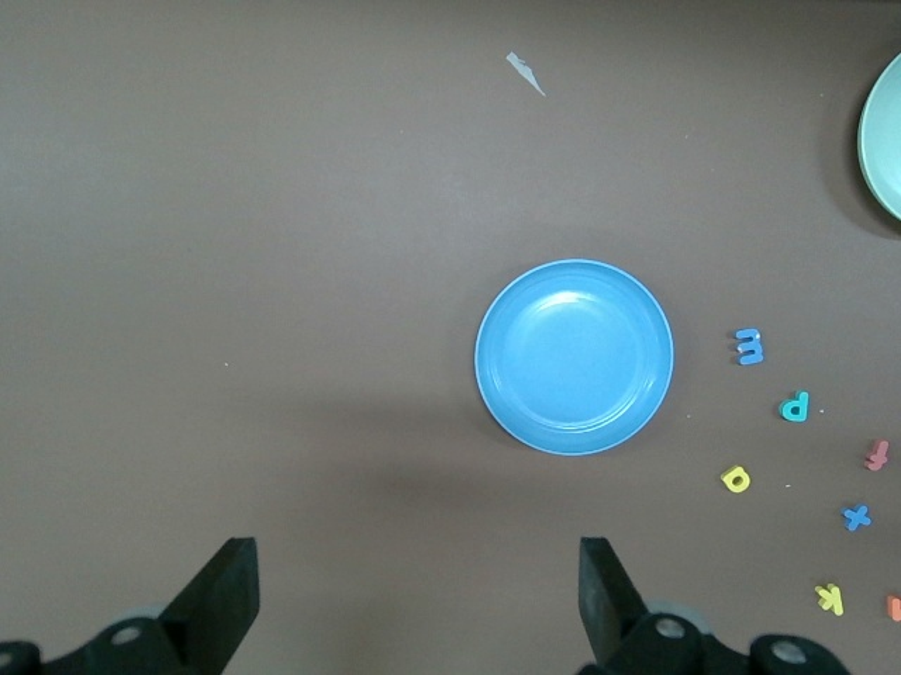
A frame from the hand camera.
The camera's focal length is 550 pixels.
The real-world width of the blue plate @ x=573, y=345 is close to 19.6 cm.
